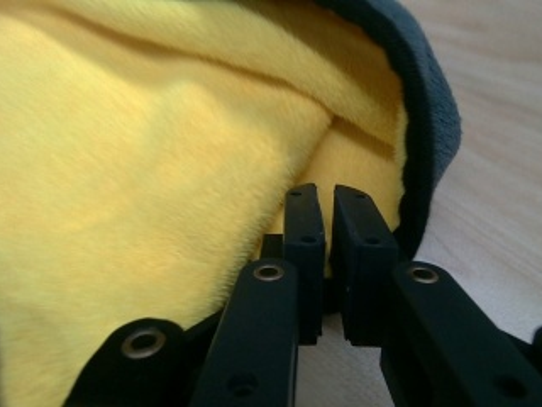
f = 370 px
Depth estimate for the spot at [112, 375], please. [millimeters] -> around 54 millimeters
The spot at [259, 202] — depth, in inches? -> around 4.2 inches
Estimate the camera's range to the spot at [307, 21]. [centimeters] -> around 11.0 centimeters
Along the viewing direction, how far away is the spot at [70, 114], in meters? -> around 0.145 meters
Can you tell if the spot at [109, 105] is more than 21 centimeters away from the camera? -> no
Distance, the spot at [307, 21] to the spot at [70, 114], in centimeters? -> around 9.7 centimeters
